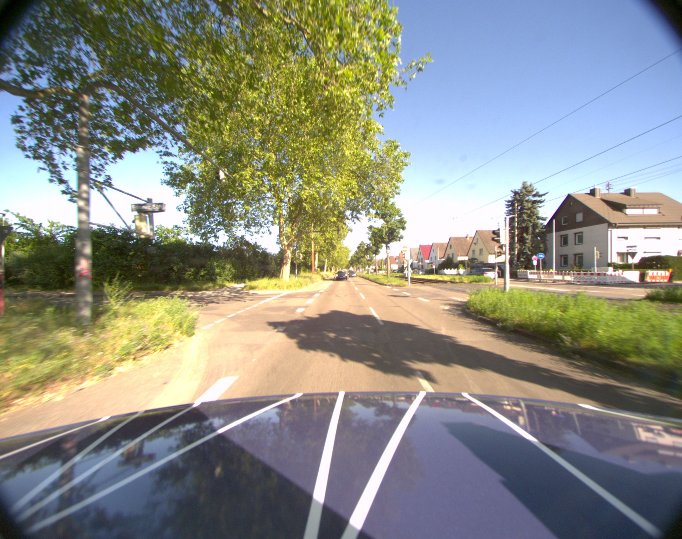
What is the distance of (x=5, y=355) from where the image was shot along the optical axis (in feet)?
8.93

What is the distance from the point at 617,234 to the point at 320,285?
34.6m

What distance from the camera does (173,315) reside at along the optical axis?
5.88 meters

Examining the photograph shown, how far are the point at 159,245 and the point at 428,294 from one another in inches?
756

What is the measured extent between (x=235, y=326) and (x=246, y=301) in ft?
17.3

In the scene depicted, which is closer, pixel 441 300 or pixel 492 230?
pixel 441 300

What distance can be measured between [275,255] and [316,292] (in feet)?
87.9

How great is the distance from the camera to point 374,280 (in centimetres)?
3263

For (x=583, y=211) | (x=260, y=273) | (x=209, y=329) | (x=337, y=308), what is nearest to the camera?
(x=209, y=329)

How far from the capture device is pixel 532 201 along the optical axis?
33813mm

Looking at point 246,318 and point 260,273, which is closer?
point 246,318

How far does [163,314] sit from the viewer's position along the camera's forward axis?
6.45 meters

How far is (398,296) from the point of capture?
14607 millimetres

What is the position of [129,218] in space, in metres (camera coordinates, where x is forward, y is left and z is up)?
(5.94, 5.28, 1.34)

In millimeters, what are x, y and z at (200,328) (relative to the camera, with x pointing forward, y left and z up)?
(6930, 4112, -1618)

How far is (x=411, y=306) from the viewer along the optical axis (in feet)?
35.0

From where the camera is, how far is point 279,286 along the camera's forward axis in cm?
1758

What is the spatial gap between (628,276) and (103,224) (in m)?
41.0

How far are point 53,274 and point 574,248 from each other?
168 ft

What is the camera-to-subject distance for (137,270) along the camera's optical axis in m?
16.4

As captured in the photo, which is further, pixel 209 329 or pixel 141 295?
pixel 141 295

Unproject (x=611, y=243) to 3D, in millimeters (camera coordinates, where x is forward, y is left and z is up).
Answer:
(27597, -30997, 3311)

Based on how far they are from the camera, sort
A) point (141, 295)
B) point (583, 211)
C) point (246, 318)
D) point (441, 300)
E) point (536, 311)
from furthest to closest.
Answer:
point (583, 211), point (141, 295), point (441, 300), point (246, 318), point (536, 311)
